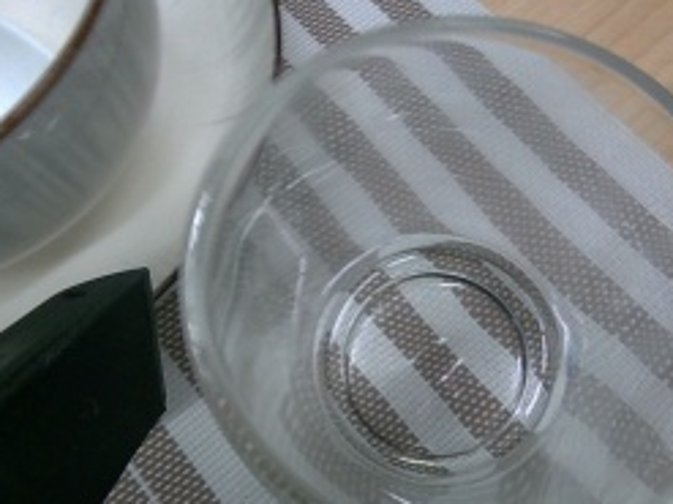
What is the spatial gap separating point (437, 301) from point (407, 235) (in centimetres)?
1.9

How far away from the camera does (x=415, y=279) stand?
0.160 meters

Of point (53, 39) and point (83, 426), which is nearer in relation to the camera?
point (83, 426)

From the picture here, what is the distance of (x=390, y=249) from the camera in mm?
159

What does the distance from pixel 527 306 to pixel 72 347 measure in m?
0.114

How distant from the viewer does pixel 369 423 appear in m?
0.149

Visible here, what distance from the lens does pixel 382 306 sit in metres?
0.158

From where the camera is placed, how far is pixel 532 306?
15.0 centimetres

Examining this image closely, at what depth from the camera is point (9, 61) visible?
0.497ft

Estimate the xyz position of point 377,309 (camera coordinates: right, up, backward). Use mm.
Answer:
(11, -16, -158)

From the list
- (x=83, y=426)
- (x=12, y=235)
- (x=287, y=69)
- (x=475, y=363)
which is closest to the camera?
(x=83, y=426)

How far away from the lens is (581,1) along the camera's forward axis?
185mm

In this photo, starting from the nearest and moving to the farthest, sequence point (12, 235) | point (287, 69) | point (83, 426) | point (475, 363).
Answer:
1. point (83, 426)
2. point (12, 235)
3. point (475, 363)
4. point (287, 69)

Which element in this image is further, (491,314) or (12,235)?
(491,314)

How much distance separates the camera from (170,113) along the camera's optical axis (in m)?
0.175

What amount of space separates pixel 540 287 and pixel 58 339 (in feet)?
0.376

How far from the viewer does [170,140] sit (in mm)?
172

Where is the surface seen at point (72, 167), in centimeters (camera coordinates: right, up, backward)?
(-5.0, 1.6, -11.7)

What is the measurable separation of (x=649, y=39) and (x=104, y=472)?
189mm

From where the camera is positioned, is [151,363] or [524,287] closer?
[151,363]

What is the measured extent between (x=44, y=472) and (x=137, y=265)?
0.100 meters

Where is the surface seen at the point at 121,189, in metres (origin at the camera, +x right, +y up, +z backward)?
(-0.058, 0.017, -0.168)

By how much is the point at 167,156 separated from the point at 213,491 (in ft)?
0.297
